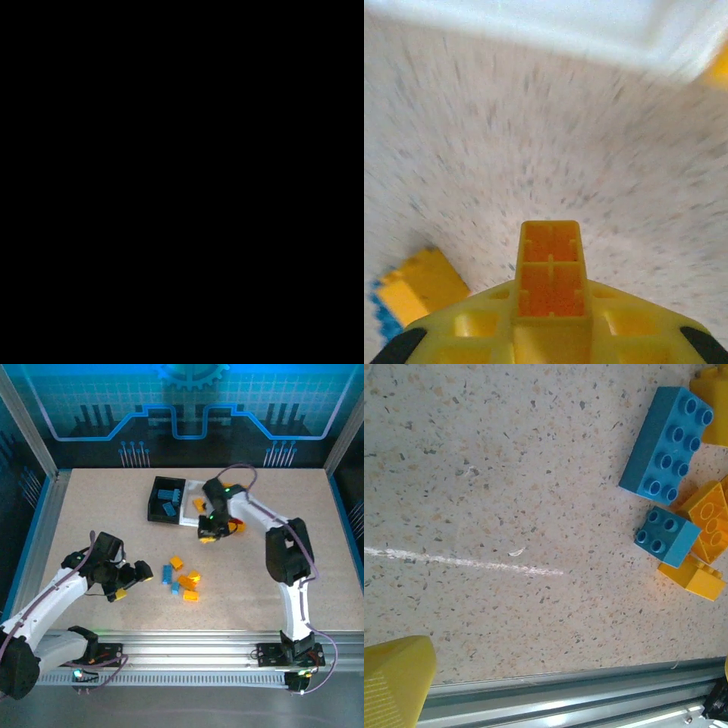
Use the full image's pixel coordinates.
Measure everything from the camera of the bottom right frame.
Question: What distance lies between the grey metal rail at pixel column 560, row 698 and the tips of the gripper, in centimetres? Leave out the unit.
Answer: 19.7

